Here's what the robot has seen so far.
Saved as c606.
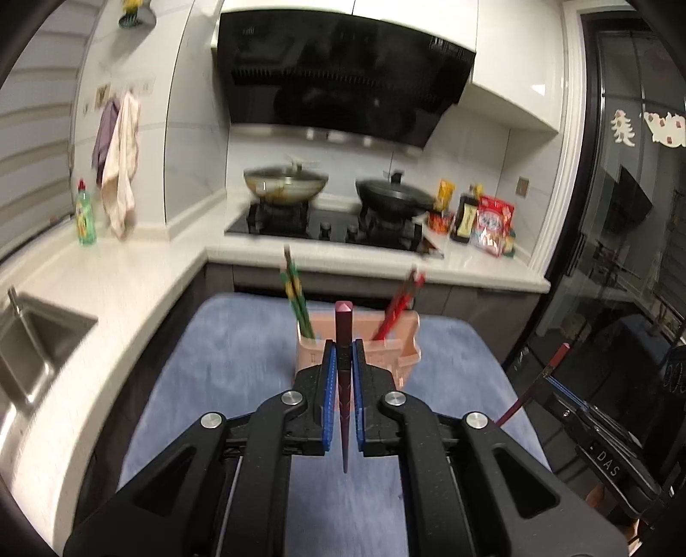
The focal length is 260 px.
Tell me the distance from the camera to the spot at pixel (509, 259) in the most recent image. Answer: 1046 millimetres
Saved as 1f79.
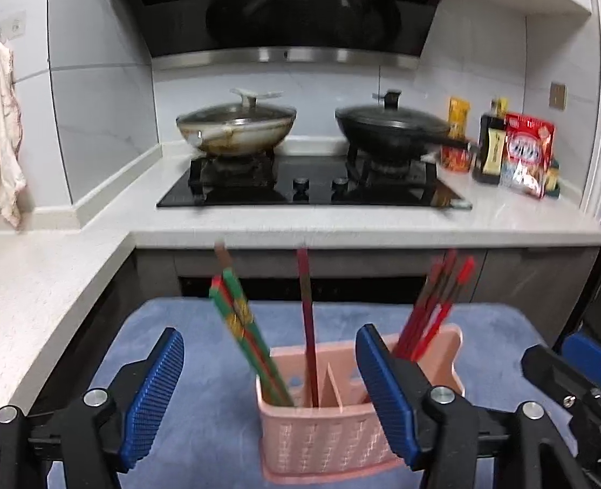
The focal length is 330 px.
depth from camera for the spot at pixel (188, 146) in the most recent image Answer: 1097 millimetres
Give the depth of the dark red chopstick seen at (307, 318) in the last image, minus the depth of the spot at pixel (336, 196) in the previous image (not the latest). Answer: -984 millimetres
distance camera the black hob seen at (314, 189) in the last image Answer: 796 millimetres
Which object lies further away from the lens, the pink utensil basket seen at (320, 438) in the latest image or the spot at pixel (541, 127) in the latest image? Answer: the spot at pixel (541, 127) in the latest image
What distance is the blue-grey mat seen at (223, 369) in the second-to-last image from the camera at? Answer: 407 millimetres
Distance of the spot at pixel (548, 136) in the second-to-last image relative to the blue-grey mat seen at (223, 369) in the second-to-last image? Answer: 1487 millimetres
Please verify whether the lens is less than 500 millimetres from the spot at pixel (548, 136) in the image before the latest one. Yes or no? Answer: no
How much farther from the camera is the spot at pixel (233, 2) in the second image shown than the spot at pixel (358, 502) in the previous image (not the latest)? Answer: 499 millimetres
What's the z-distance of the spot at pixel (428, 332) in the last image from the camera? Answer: 251 millimetres
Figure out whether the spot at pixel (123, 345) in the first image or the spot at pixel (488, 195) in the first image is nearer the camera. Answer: the spot at pixel (123, 345) in the first image
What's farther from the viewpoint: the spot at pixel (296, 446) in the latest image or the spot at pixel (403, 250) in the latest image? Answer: the spot at pixel (403, 250) in the latest image
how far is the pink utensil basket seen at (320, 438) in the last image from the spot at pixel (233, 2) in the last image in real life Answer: 1005 millimetres
